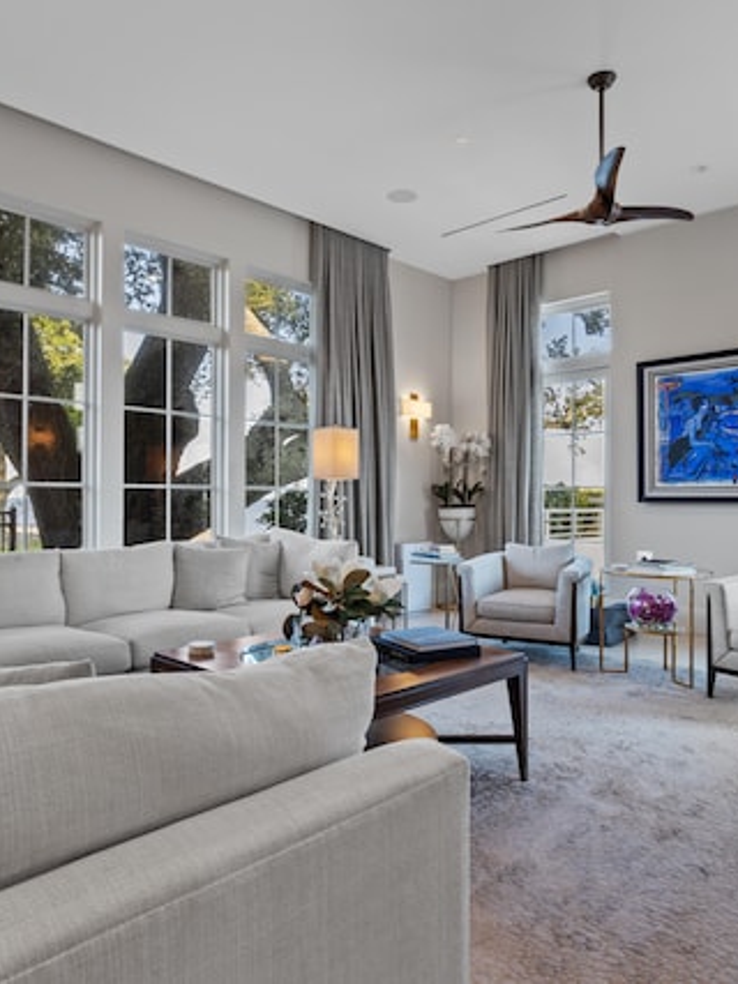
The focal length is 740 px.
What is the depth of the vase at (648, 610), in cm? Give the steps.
Edge pixels: (625, 608), (678, 608)
Physical size ≈ 30.9 cm
Apparent size = 678 − 625 = 53 px
Distance from the camera = focal length × physical size / apparent size = 740 × 30.9 / 53 = 431.4 cm
